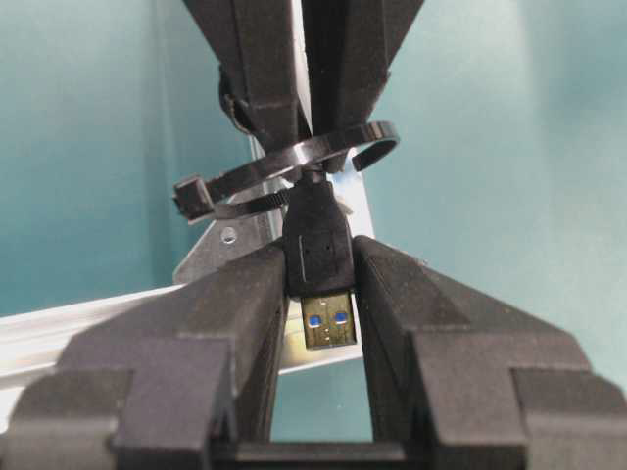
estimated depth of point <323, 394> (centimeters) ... 20.2
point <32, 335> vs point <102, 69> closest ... point <32, 335>
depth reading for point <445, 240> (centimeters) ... 21.6
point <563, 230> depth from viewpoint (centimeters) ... 22.2
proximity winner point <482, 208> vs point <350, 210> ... point <350, 210>
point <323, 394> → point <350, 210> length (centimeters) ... 6.4
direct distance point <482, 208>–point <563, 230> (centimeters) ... 3.1
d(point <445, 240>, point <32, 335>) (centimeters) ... 14.9
